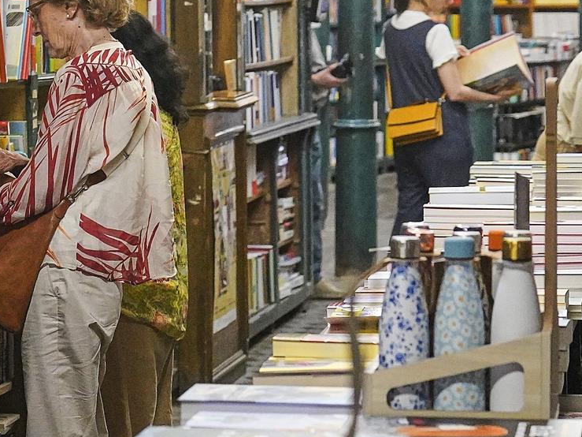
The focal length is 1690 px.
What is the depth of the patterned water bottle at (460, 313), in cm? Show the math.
Edge pixels: (461, 236), (460, 411)
Physical size ≈ 26.0 cm
Apparent size = √((461 − 460)² + (411 − 236)²) = 175 px
Depth = focal length × physical size ÷ apparent size = 1690 × 26.0 ÷ 175 = 251.1 cm
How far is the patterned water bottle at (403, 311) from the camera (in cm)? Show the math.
Edge pixels: (404, 235), (403, 409)
Physical size ≈ 26.0 cm
Apparent size = √((404 − 403)² + (409 − 235)²) = 174 px
Depth = focal length × physical size ÷ apparent size = 1690 × 26.0 ÷ 174 = 252.5 cm
